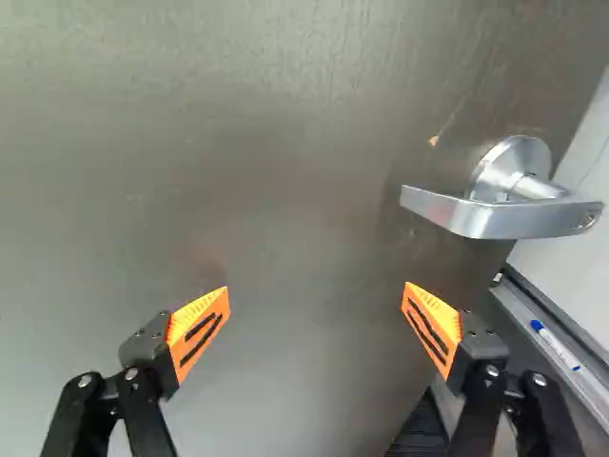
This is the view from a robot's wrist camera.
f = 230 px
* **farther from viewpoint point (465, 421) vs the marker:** The marker.
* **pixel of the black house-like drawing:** Not in the image.
